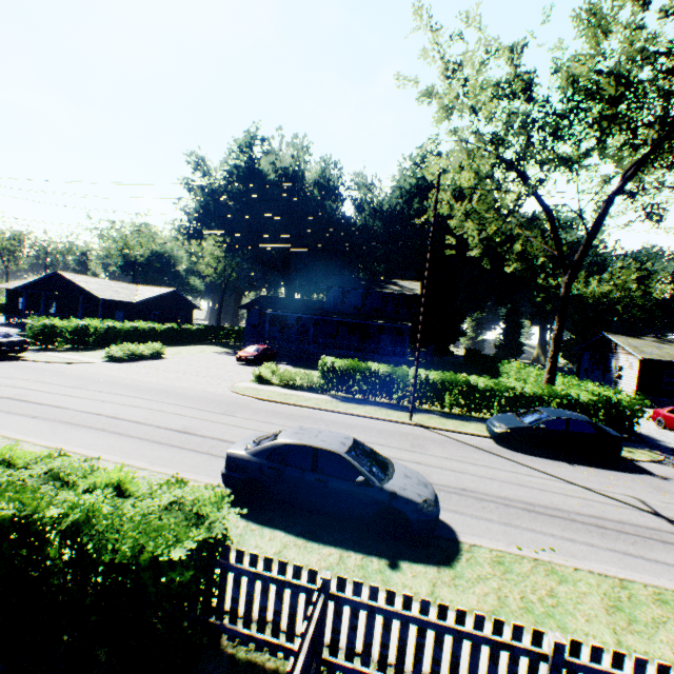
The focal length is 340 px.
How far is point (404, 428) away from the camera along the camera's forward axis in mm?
15359

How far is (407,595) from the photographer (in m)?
3.88

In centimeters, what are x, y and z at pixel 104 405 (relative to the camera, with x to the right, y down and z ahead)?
(-943, 280, 1368)

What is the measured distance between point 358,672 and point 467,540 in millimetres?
3971

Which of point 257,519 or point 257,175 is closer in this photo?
point 257,519

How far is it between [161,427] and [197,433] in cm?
140

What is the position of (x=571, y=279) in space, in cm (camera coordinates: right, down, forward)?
(1320, -323, 1898)

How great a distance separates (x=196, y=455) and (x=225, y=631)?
6319mm

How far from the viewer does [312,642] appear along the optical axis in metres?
3.86

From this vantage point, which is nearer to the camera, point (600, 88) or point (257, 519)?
point (257, 519)

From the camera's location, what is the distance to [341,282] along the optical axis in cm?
4100

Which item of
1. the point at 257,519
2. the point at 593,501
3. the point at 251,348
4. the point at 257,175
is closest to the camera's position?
the point at 257,519

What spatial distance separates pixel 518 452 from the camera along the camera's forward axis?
13656 millimetres

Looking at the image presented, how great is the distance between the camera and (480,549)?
682cm

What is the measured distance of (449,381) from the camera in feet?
62.1

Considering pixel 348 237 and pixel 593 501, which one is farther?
pixel 348 237

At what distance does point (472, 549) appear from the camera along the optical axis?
6.79m

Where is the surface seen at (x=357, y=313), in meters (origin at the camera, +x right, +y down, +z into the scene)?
(2.40, -2.77, 39.41)

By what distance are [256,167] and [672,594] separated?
6285 centimetres

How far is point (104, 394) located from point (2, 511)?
1293 centimetres

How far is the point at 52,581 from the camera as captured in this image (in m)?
4.06

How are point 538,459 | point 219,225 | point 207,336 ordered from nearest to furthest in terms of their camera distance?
point 538,459 < point 207,336 < point 219,225

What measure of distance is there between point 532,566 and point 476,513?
6.51 feet
